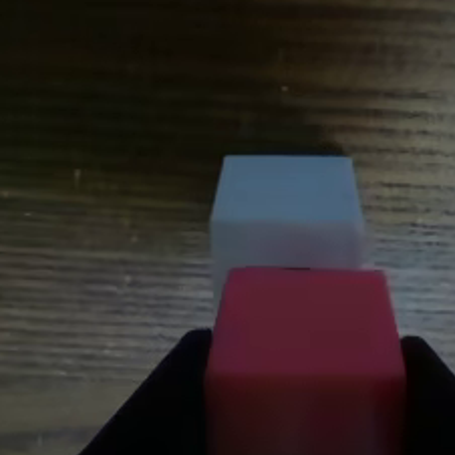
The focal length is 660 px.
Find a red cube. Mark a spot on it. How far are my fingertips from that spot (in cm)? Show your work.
Where the fingertips would meet: at (297, 374), depth ≈ 9.6 cm
Red cube: at (307, 361), depth ≈ 8.3 cm
Ahead = object depth − fingertip depth = 8.3 − 9.6 = -1.3 cm
Right of the fingertips ≈ 0.1 cm
Down from the fingertips ≈ -0.7 cm
Total distance = √(ahead² + right² + down²) = √((-1.3)² + 0.1² + (-0.7)²) = 1.5 cm
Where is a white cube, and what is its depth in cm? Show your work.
Position in the image: (284, 210)
Edges: (209, 228), (362, 216)
Size in the image = √((362 − 209)² + (228 − 216)²) = 153 px
Real size ≈ 2.7 cm
Distance from the camera = focal length × real size / size in the image = 660 × 2.7 / 153 = 11.6 cm
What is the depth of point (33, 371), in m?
0.151
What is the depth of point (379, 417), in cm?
8.1
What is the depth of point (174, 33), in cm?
12.3
